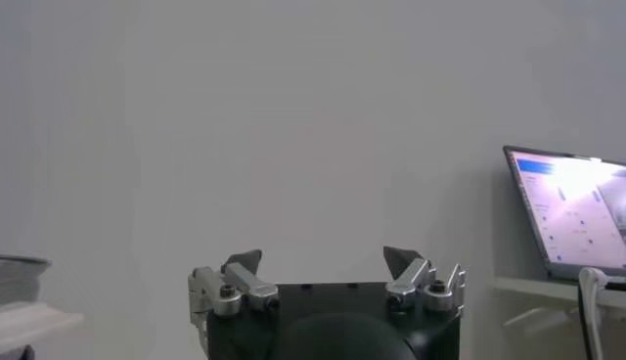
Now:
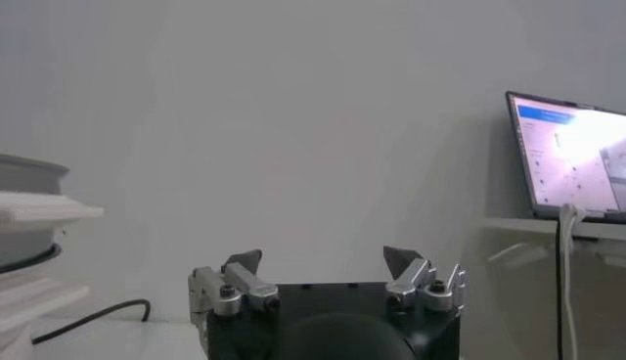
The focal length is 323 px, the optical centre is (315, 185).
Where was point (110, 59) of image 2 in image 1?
[108, 129]
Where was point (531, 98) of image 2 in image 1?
[530, 151]
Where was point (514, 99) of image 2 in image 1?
[512, 153]
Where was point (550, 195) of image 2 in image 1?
[562, 252]
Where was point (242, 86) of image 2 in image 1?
[240, 151]
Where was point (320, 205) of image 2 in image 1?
[322, 271]
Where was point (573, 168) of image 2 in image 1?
[581, 222]
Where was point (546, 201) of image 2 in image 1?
[559, 259]
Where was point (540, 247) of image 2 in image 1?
[561, 311]
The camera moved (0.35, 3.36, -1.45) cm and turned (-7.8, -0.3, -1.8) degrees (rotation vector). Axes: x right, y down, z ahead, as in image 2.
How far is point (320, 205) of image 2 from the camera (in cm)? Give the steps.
Same point in image 1: (322, 271)
Lens distortion: small
With the camera's turn undone = (322, 271) rotated by (7.8, 0.3, 1.8) degrees = (322, 225)
Shift in y = 225 - 205 = 20 px
Pixels from centre = 225 - 185 = 40 px
Depth = (focal length · move down - pixels from centre · move ahead) / shift = (323 · 3.36 - 40 · (-1.45)) / 20 = (1085.28 - (-58)) / 20 = 1143.28 / 20 = 57.2 cm
